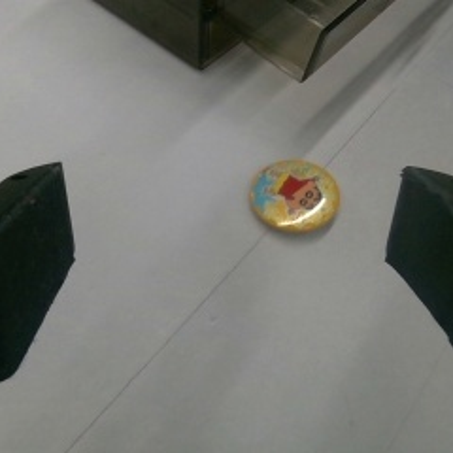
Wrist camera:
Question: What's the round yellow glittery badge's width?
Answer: Close to 4.3 centimeters.

